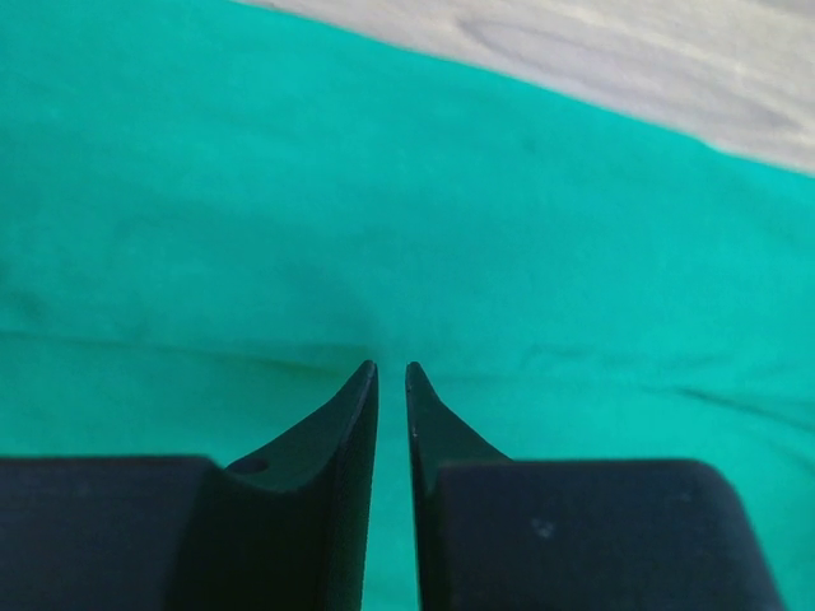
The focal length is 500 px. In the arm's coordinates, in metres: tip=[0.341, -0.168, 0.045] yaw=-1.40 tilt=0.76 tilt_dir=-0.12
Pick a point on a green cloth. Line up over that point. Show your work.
Green cloth: pixel (259, 200)
Where the gripper would land: (372, 353)
Gap right in the image ≈ -0.036 m
Gap up in the image ≈ 0.053 m
Image right, in the arm's axes = (cos(yaw), sin(yaw)) = (cos(-1.40), sin(-1.40)) = (0.170, -0.985)
Image up, in the arm's axes = (-sin(yaw), cos(yaw)) = (0.985, 0.170)
Move = gap right × image right + gap up × image up = -0.036 × (0.170, -0.985) + 0.053 × (0.985, 0.170) = (0.046, 0.044) m
Goal = tip + move = (0.341, -0.168) + (0.046, 0.044) = (0.387, -0.124) m
Distance to move = √(0.046² + 0.044²) = 0.064 m
Lined up before the move (within 0.02 m)? 0.064 ≥ 0.02, so no
